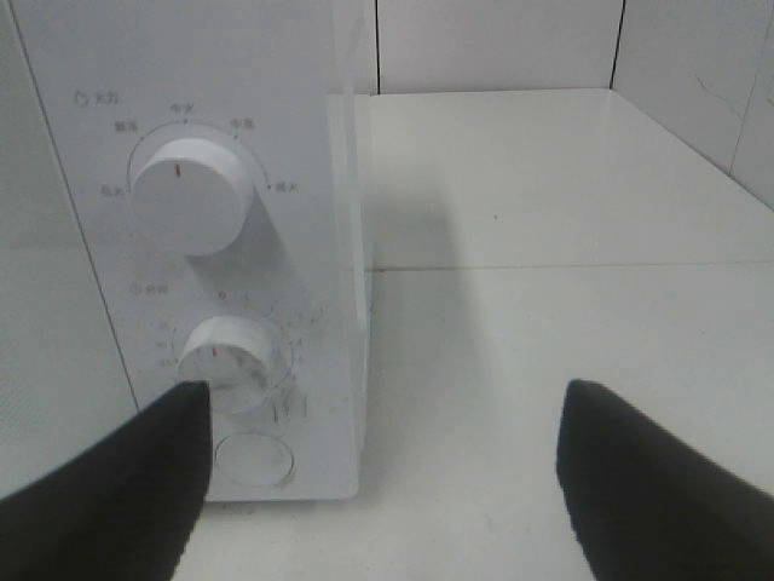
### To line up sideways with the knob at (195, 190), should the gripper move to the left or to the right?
left

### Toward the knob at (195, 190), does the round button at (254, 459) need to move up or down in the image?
up

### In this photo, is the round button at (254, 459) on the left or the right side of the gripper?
left

